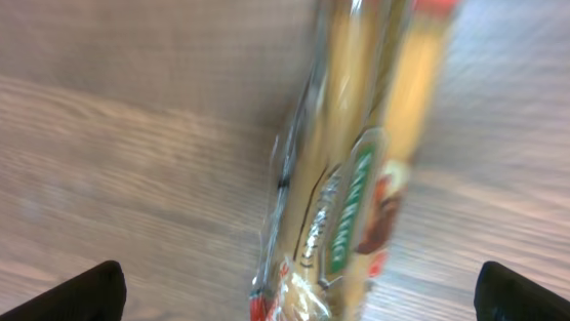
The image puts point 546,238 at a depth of 7.1 inches.
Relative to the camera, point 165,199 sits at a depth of 9.4 inches.
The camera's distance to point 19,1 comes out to 8.8 inches.
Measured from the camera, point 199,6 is 7.7 inches away.
